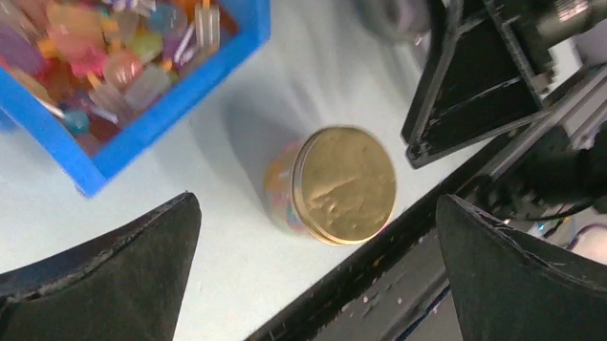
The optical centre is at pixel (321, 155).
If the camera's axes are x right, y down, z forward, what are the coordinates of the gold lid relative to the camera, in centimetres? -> (1.6, 2.1, 28.5)
